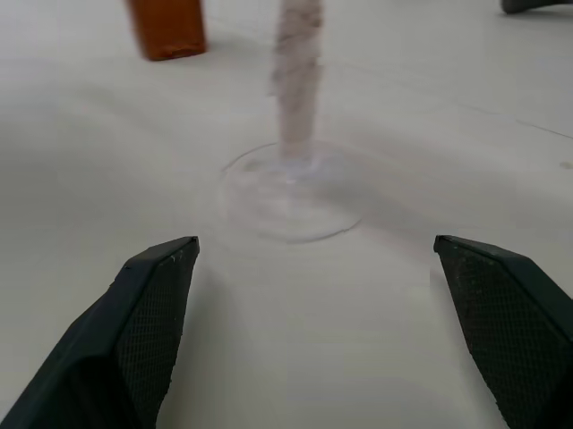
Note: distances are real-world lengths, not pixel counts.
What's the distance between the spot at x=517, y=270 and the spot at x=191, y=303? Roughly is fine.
Roughly 9 centimeters.
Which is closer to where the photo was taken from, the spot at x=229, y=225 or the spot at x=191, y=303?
The spot at x=191, y=303.
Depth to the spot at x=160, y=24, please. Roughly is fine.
Roughly 26 centimeters.
